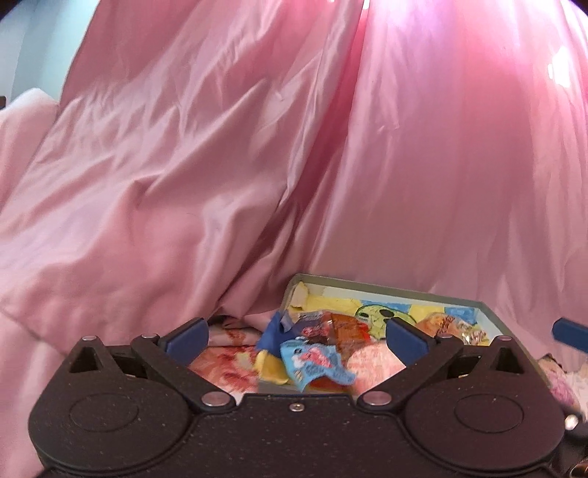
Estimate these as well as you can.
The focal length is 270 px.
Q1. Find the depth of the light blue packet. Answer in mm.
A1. 230 mm

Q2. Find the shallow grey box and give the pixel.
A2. (386, 289)

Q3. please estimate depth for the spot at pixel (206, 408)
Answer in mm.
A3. 54 mm

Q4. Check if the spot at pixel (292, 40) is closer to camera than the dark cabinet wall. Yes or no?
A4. This photo doesn't show any dark cabinet wall.

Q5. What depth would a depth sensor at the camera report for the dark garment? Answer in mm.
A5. I don't see any dark garment in this image.

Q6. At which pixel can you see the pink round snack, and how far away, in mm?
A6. (370, 364), 241 mm

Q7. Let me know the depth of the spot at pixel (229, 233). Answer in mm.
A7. 300 mm

